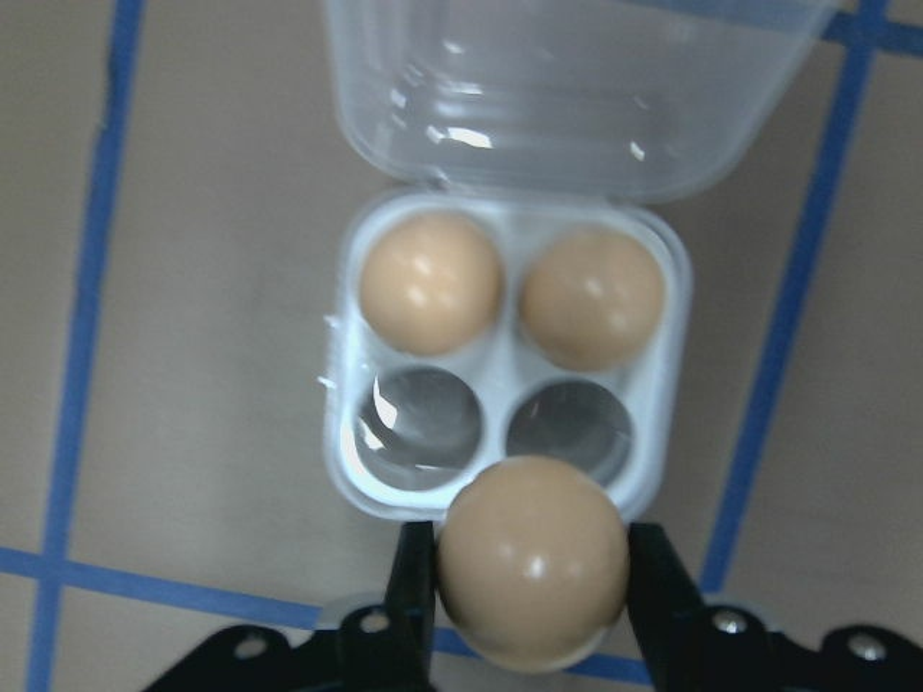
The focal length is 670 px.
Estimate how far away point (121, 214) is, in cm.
22.9
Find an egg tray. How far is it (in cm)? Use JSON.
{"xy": [488, 402], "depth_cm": 20.8}
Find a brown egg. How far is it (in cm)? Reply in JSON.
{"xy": [430, 284], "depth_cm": 17.4}
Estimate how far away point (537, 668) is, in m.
0.137
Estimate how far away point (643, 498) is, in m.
0.234
